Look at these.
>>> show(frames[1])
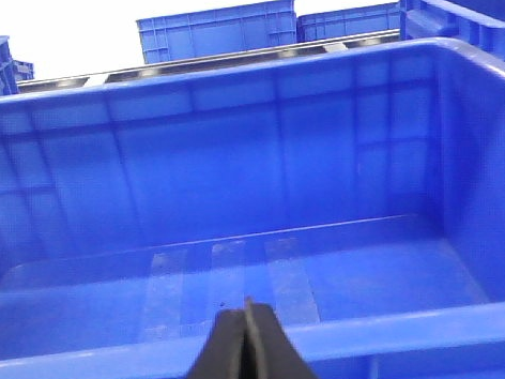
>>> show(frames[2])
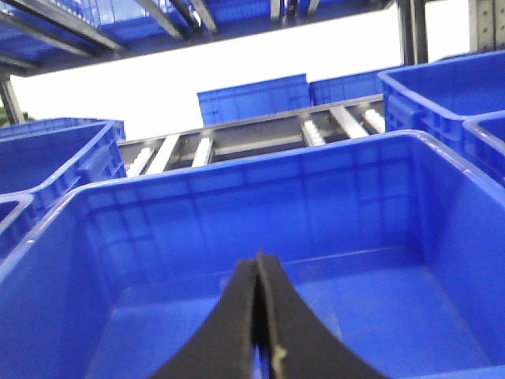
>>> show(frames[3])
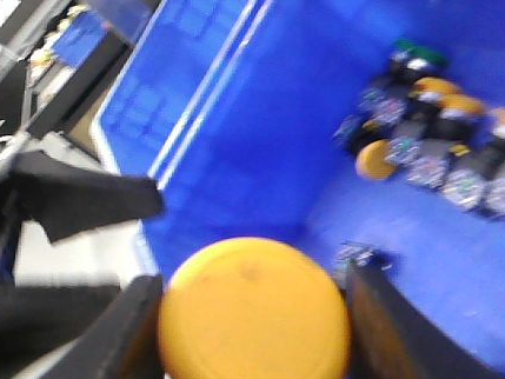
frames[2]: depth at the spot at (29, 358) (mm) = 332
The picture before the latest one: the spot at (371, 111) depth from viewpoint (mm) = 1040
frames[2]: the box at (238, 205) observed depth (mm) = 477
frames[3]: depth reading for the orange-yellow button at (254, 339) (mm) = 107
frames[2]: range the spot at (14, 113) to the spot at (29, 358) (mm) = 2047
